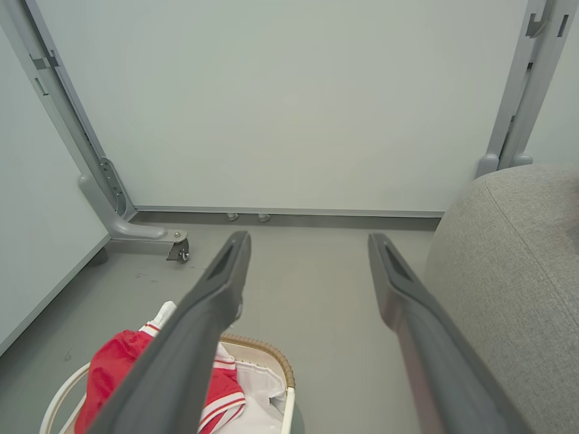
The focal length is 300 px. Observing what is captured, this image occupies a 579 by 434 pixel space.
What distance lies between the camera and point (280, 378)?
408mm

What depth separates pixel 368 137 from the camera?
0.659 metres

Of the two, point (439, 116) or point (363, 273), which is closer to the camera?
point (439, 116)

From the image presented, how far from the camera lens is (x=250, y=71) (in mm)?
622

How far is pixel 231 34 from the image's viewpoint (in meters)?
0.585

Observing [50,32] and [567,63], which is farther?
[50,32]

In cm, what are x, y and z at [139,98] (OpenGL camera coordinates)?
(-35.4, 28.0, -69.9)

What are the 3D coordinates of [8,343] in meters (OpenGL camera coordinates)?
(-0.543, -0.246, -0.559)

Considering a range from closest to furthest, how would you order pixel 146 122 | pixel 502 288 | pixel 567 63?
pixel 502 288, pixel 567 63, pixel 146 122

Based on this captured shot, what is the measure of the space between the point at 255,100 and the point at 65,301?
0.678 meters

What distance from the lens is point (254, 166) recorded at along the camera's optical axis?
2.484 feet

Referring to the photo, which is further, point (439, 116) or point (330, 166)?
point (330, 166)

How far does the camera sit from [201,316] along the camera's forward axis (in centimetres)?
7.6

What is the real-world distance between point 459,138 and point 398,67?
205 millimetres

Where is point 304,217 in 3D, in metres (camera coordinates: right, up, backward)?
(0.047, -0.002, -0.913)

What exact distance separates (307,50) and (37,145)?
584 millimetres

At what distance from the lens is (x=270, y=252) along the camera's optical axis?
2.614ft

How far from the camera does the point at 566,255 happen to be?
0.255m

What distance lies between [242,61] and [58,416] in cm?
75.8

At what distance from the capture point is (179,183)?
83.0 centimetres

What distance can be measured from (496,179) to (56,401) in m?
0.642

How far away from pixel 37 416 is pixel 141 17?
31.04 inches

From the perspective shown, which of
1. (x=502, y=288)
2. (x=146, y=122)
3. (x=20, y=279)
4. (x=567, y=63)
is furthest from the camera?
(x=146, y=122)
